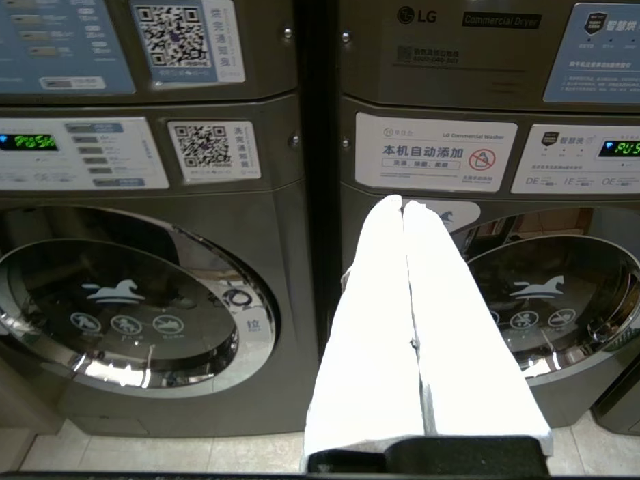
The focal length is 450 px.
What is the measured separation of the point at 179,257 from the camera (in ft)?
2.368

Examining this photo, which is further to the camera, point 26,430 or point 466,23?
point 26,430

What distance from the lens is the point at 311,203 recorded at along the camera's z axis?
0.691 m

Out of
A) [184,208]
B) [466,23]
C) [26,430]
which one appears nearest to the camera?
[466,23]

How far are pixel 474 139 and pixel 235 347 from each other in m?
0.592

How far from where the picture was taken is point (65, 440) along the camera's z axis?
1288 mm

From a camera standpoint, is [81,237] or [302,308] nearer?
[81,237]

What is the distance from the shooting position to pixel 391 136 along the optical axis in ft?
1.774

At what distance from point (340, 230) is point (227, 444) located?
0.830 m

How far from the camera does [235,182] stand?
61.6cm

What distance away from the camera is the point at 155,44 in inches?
19.07

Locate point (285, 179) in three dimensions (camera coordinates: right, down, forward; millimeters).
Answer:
(-47, -82, 620)

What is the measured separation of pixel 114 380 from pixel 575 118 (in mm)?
972

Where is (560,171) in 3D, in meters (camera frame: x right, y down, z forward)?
(0.310, -0.089, 0.554)

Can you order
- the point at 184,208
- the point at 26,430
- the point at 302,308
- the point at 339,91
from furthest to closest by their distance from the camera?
the point at 26,430 > the point at 302,308 > the point at 184,208 > the point at 339,91

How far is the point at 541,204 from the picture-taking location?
0.596 metres

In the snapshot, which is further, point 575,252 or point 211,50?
point 575,252

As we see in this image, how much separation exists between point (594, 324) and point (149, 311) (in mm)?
842

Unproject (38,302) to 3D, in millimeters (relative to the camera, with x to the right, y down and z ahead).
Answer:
(-500, 111, 841)

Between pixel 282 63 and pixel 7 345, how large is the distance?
0.804 meters

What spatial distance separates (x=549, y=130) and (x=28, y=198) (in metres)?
0.681

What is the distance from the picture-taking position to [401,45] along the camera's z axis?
459 millimetres

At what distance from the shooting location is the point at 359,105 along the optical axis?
525 mm
